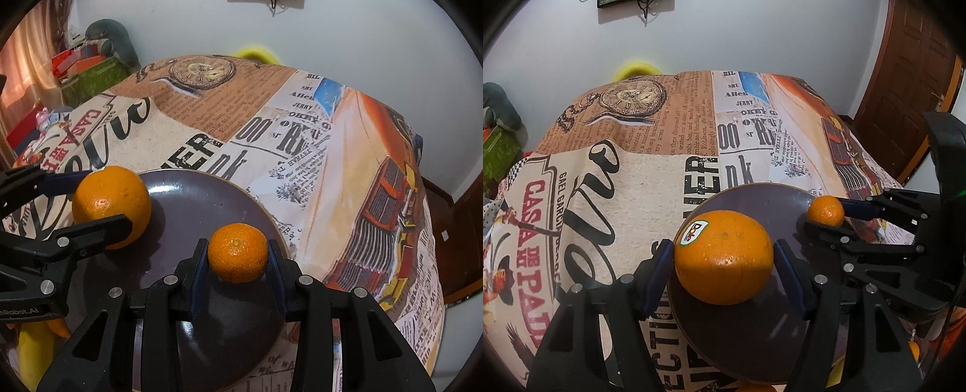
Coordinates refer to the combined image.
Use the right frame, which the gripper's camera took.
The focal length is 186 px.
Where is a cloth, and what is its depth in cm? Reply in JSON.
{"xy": [627, 186], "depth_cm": 19.0}
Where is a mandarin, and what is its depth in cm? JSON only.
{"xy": [826, 210], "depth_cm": 14.5}
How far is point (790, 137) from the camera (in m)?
0.267
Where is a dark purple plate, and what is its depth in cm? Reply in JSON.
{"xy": [753, 338], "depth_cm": 10.7}
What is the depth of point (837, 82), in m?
1.278
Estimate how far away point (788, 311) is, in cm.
12.5
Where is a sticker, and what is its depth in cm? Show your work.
Pixel: (695, 231)
Endpoints: (681, 245), (703, 220)
Size in pixels = sqrt((703 - 681)^2 + (245 - 220)^2) = 33 px
Physical size ≈ 2.0 cm
Distance from the camera = focal length * physical size / size in pixels = 186 * 2.0 / 33 = 11.3 cm
